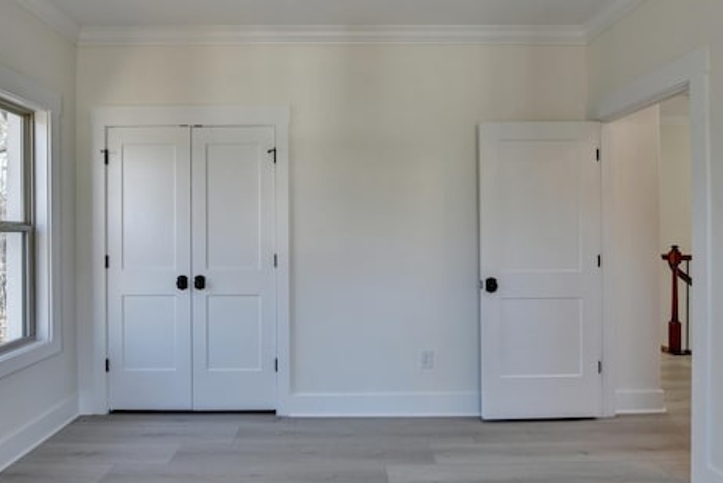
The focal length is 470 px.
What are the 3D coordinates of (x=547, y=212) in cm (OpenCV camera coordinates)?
(125, -20, 331)

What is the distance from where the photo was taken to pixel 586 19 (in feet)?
10.7

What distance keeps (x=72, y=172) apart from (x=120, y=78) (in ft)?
2.43

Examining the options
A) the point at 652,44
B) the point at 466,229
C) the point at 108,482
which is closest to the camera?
the point at 108,482

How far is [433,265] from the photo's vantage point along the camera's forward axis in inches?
131

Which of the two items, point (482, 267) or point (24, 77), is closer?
point (24, 77)

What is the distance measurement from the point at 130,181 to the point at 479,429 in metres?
2.88

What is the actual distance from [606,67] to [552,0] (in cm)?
59

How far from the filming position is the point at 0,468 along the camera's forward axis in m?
2.32

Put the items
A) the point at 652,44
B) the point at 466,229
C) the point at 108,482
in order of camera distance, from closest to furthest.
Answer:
the point at 108,482 → the point at 652,44 → the point at 466,229

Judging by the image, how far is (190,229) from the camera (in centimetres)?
314

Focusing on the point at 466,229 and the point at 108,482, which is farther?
the point at 466,229

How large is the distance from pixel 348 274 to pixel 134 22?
89.0 inches

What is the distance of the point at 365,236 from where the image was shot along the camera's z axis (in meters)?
3.29

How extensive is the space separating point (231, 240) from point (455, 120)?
1783 mm

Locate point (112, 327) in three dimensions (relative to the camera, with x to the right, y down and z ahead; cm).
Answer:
(-176, 61, 312)

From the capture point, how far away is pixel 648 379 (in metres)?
3.51

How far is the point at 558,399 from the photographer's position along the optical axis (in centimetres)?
333

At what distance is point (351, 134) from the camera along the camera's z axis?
3258 mm

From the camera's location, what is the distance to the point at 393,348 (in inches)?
131

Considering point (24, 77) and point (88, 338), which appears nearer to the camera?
point (24, 77)

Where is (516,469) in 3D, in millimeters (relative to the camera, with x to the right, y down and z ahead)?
(813, 1218, 2614)

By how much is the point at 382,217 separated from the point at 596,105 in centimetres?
163
